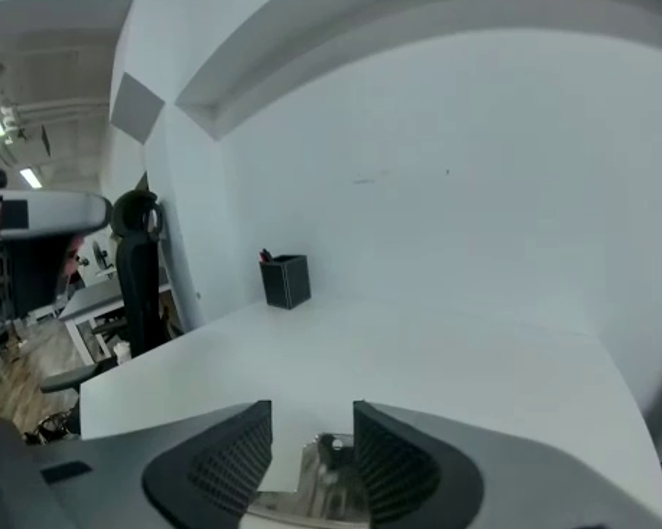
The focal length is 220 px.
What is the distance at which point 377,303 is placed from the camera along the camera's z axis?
1.673 feet

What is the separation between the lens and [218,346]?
0.366 meters

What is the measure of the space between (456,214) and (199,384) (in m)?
0.536

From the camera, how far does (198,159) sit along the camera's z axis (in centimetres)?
69.4

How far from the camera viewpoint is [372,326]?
0.409 meters

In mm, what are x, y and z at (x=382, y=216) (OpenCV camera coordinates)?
(113, -105, 476)

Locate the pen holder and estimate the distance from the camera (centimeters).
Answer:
[287, 281], 50.0 centimeters

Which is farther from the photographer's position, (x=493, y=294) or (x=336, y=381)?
(x=493, y=294)

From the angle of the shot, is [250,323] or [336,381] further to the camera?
[250,323]

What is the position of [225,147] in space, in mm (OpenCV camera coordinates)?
(-379, -449, 725)

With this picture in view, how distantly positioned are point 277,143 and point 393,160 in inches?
13.55

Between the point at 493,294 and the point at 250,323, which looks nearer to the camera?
the point at 493,294

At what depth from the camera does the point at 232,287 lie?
83.1 centimetres

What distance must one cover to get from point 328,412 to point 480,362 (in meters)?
0.238

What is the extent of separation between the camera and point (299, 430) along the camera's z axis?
0.195 metres

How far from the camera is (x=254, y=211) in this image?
2.333 feet

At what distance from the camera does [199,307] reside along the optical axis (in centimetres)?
72.4

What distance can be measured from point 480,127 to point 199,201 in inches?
32.82
